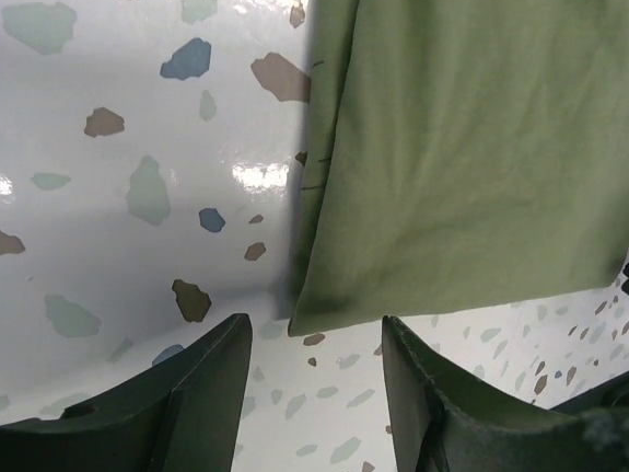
Question: how far the cloth at (492, 124) from gripper fingers
In cm, please. Roughly is fine. Answer in a sentence.
Answer: The gap is 11 cm.

